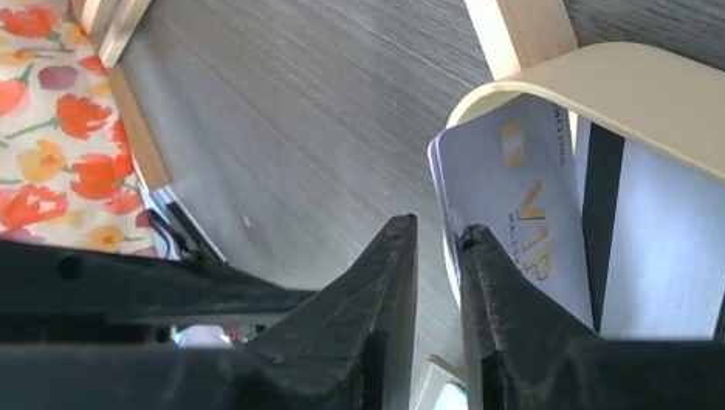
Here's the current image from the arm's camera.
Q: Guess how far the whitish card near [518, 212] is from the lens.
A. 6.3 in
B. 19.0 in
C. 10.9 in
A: A
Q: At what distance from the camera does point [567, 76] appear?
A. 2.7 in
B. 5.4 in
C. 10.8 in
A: B
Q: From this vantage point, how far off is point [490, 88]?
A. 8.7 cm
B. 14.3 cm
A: B
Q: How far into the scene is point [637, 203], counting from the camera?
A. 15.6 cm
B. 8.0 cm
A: A
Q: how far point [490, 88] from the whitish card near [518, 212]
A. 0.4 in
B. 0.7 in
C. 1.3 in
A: C
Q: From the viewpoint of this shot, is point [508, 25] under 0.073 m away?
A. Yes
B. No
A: B
